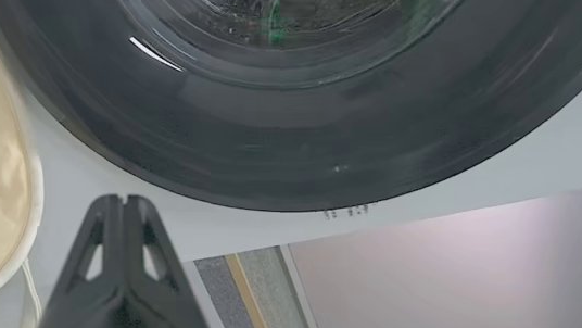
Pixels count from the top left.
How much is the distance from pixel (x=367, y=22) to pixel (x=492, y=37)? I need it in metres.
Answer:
0.077 metres
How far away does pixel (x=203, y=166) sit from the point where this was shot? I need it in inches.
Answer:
16.6 inches
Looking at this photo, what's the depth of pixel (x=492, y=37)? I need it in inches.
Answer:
15.1 inches
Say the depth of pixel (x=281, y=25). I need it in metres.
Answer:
0.410 metres
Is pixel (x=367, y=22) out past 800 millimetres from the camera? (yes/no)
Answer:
no
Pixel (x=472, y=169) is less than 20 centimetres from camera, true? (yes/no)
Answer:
no
